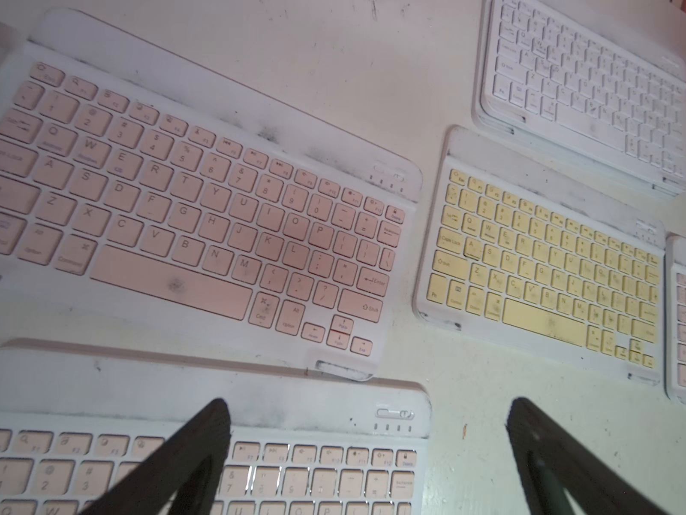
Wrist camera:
- Depth reading at the spot at (x=421, y=31)? In centimetres, please. Roughly is fine. Digits only.
= 23
- distance camera the spot at (x=428, y=408)
In centimetres, please. Roughly is fine. Digits only.
= 19
- What distance is the spot at (x=232, y=20) from the camera at? In centimetres, please. Roughly is fine. Digits only.
= 20
- What's the distance from my viewpoint to the spot at (x=339, y=412)? In centimetres, please. Roughly is fine. Digits only.
= 19
- Estimate how far the spot at (x=476, y=138) lies from the spot at (x=421, y=31) in the physical scene. In centimetres, please. Roughly is fine. Digits only.
= 10
- Who is nearer to the camera, the spot at (x=483, y=495) or the spot at (x=46, y=229)?
= spot at (x=46, y=229)
